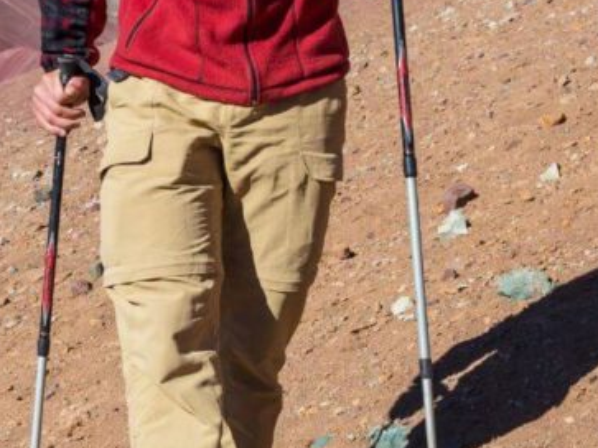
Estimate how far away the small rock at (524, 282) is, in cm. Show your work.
Edges: (495, 284), (553, 284)
Physical size ≈ 21.3 cm
Size in pixels = 553 - 495 = 58 px
Focal length ≈ 1450 px
Distance from the camera = focal length · physical size / size in pixels = 1450 · 21.3 / 58 = 532.5 cm
